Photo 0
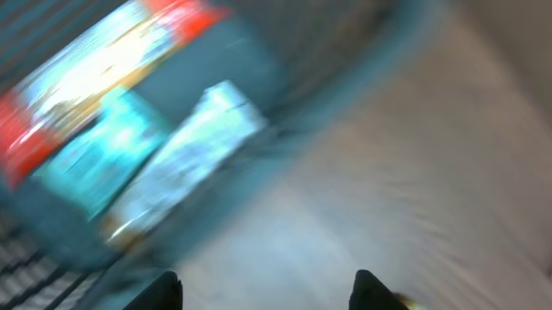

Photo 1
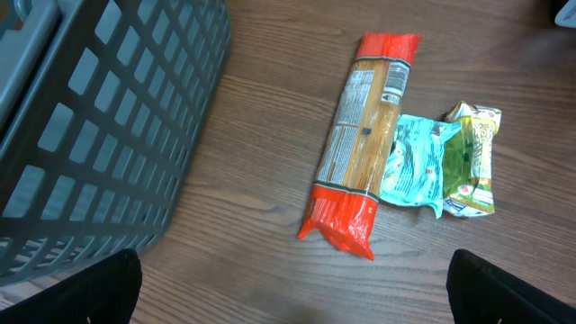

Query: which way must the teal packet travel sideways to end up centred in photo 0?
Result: Right.
